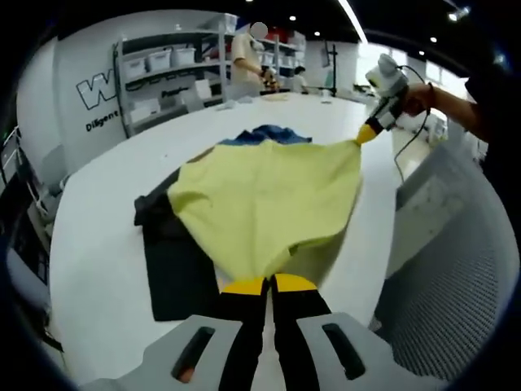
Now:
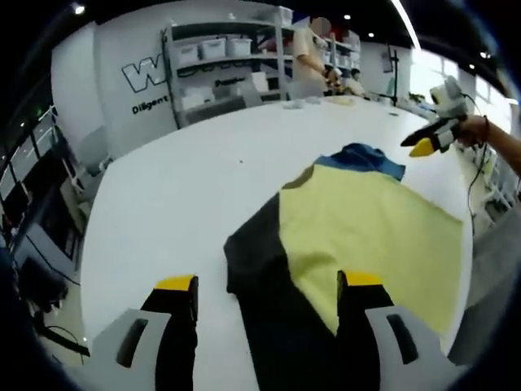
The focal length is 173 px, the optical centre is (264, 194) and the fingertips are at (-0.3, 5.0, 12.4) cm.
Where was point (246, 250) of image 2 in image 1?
[149, 201]
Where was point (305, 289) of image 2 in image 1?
[182, 218]
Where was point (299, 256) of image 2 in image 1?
[175, 196]
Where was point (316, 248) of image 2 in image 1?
[187, 189]
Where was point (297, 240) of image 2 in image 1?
[178, 188]
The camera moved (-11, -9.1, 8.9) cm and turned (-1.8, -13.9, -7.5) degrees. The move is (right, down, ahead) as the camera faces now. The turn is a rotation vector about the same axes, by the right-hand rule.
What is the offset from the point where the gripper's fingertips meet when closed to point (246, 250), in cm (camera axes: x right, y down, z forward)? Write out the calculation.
In image 1: (149, 201)
Lens distortion: too large to triangulate
Depth by eye: about 19.8 cm
Right of the camera: about -2.2 cm
Down from the camera: about 6.6 cm
Offset = (right, down, depth) - fingertips = (-2.2, 6.6, 19.8) - (-0.3, 5.0, 12.4) = (-1.9, 1.6, 7.4) cm
Between the fingers? no
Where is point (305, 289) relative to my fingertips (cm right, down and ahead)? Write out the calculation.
In image 1: (182, 218)
Lens distortion: too large to triangulate
Depth by eye: about 17.0 cm
Right of the camera: about 4.6 cm
Down from the camera: about 10.6 cm
Offset = (right, down, depth) - fingertips = (4.6, 10.6, 17.0) - (-0.3, 5.0, 12.4) = (4.9, 5.6, 4.6) cm
Between the fingers? no
